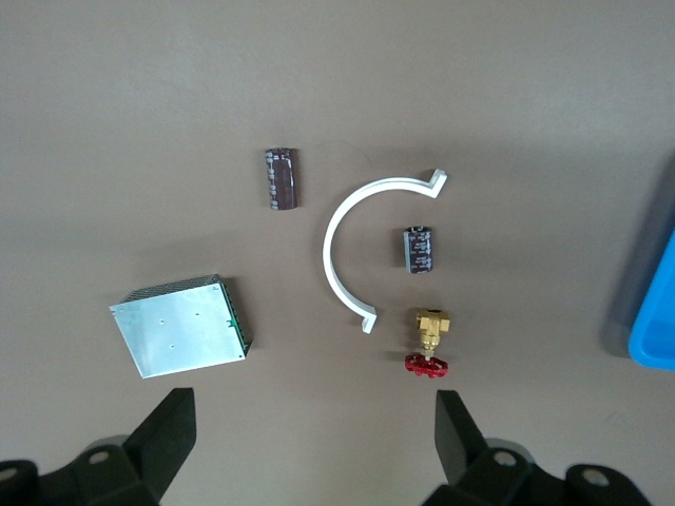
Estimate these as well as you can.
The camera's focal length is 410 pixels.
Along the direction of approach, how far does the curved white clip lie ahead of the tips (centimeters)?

27cm

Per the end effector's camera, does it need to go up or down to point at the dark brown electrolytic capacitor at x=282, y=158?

up

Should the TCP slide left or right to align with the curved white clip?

right

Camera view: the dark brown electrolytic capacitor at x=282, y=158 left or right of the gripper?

left

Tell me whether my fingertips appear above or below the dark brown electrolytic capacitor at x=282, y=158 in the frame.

below

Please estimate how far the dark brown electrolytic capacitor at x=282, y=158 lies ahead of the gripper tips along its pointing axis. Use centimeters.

26cm

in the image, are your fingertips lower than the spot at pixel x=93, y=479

no

